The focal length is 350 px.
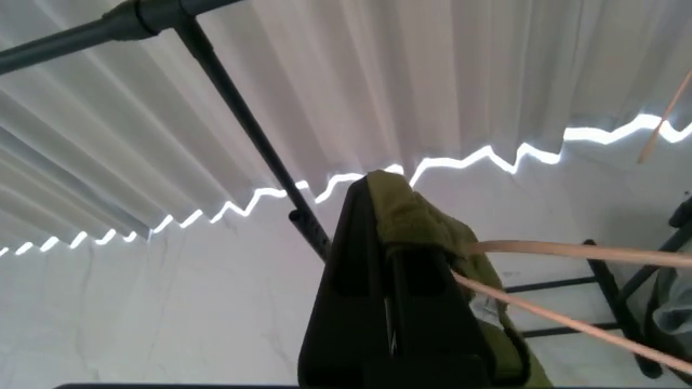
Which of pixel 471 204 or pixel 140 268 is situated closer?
pixel 471 204

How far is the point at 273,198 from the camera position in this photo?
5.567ft

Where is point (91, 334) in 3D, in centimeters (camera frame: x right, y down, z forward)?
(-113.0, 61.4, 151.4)

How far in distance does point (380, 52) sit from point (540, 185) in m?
0.81

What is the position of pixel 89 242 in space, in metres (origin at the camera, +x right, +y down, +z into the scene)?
(-1.395, 0.253, 1.856)

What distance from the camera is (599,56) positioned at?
113.5 centimetres

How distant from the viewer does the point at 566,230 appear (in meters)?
1.23

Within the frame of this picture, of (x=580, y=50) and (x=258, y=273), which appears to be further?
(x=258, y=273)

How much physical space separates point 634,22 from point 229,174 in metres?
1.55

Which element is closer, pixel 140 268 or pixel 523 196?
pixel 523 196

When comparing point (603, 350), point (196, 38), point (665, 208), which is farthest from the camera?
point (665, 208)

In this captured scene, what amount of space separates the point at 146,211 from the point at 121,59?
81.2 centimetres

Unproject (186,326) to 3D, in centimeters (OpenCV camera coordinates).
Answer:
(-65.5, 53.7, 141.1)

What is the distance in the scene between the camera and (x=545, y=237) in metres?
1.23

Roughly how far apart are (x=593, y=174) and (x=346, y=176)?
3.230 ft

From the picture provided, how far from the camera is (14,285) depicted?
5.985 ft

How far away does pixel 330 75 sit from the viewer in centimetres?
120.2

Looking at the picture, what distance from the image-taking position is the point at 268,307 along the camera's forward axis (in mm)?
1366

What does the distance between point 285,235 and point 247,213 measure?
266mm

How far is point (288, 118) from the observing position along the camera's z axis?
133.3cm

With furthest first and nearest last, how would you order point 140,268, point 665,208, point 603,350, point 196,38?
point 140,268
point 665,208
point 603,350
point 196,38

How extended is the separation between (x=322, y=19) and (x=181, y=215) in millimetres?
1179

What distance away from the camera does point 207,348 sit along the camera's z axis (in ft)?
4.38
